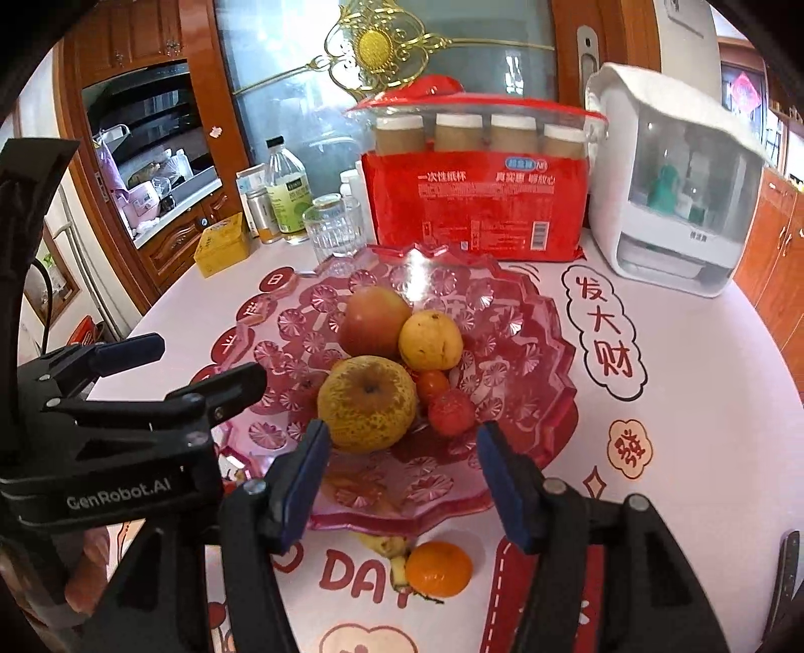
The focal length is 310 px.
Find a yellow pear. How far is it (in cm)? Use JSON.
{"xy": [367, 401], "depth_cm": 19.1}
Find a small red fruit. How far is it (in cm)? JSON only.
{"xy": [449, 412], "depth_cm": 20.8}
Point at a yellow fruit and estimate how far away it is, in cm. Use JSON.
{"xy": [430, 339], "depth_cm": 24.1}
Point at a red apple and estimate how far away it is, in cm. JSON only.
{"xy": [375, 321], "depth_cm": 25.2}
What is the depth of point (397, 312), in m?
0.258
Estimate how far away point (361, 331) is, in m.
0.252
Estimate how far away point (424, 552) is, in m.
0.150
